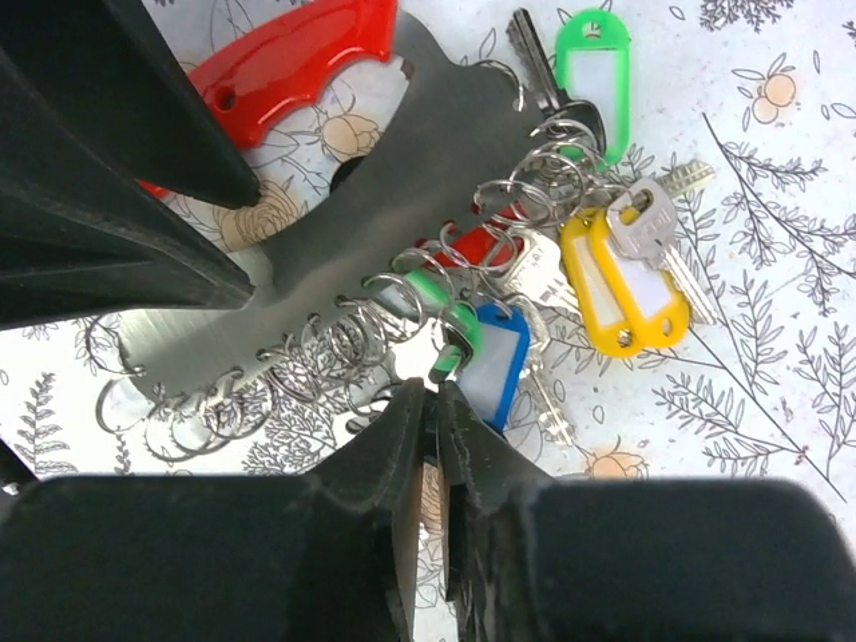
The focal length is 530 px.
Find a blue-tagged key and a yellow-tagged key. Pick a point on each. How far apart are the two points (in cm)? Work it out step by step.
Blue-tagged key: at (488, 380), depth ≈ 16.4 cm
Yellow-tagged key: at (613, 337), depth ≈ 16.4 cm
Offset across the image ≈ 4.1 cm
Depth offset = 16.4 - 16.4 = 0.0 cm
Total distance = sqrt(offset across the image^2 + depth offset^2) = sqrt(4.1^2 + 0.0^2) = 4.1 cm
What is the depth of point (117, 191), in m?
0.10
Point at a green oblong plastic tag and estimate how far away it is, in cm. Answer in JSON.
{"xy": [578, 36], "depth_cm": 16.0}
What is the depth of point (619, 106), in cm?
16.2
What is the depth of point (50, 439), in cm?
17.3
